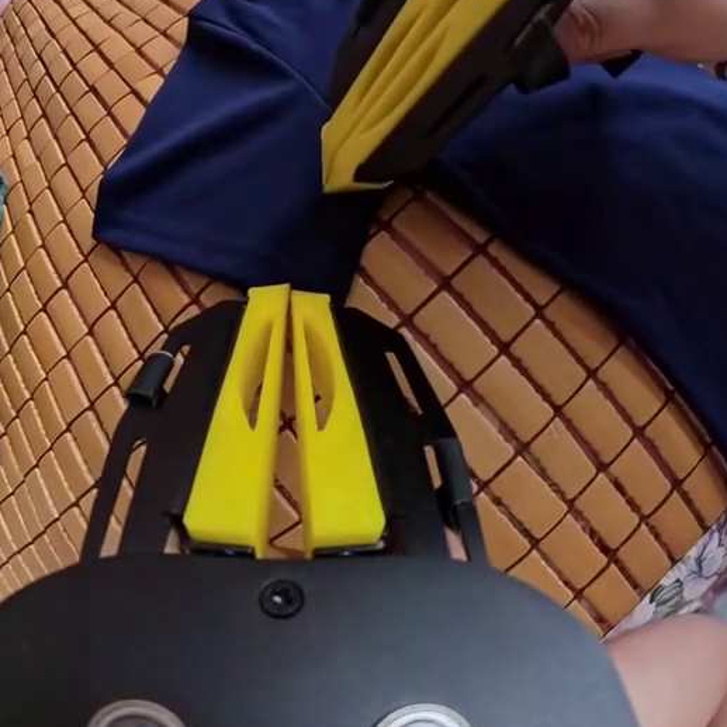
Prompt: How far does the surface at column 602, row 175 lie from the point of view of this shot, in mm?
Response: 169 mm

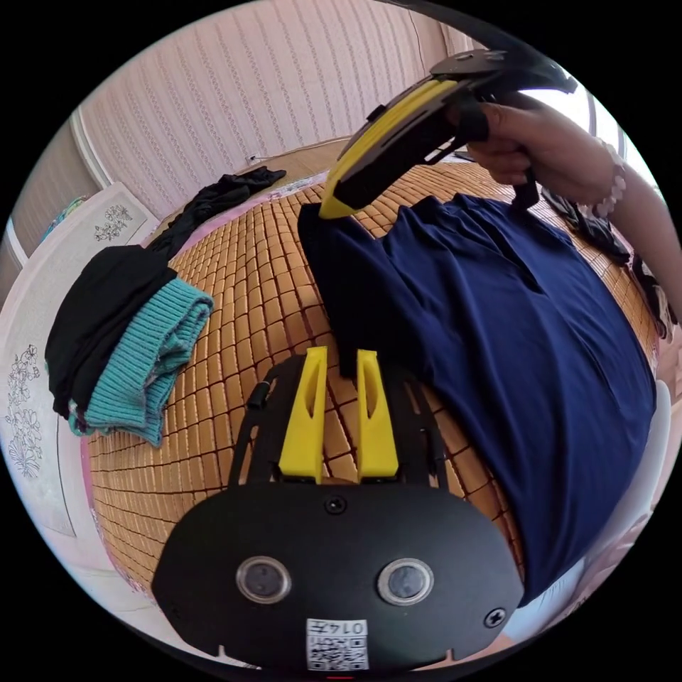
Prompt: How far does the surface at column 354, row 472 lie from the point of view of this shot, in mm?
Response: 149 mm

